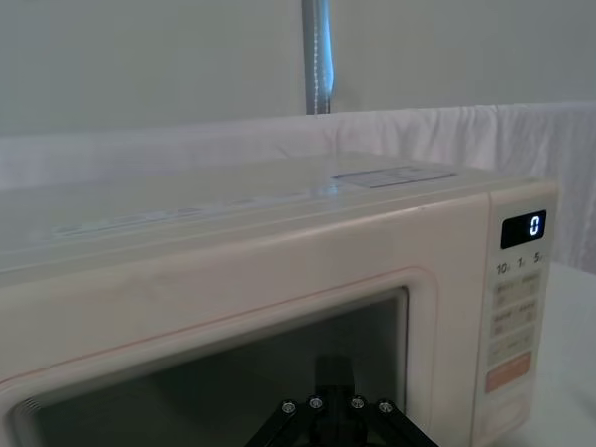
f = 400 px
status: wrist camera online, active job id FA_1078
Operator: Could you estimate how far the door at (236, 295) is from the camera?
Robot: Depth: 20 centimeters.
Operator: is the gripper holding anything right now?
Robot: no, nothing visible
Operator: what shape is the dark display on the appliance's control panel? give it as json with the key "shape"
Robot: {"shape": "rectangle"}
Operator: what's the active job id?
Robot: FA_1078
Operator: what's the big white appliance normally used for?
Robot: heating up food
